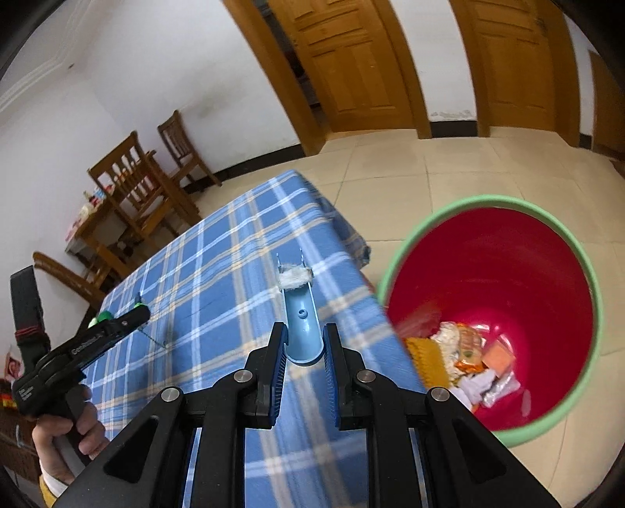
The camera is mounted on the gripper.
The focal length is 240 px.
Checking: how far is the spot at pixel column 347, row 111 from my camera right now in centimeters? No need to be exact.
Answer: 169 centimeters
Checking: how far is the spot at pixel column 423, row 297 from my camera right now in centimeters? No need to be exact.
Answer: 30 centimeters
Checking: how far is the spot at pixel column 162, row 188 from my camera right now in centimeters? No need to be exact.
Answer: 132 centimeters
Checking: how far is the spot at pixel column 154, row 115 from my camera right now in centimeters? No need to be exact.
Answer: 170 centimeters
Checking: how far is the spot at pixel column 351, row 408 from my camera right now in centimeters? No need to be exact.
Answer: 7 centimeters
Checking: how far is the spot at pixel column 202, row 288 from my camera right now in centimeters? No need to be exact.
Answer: 28 centimeters
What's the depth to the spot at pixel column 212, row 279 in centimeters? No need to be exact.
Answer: 29 centimeters
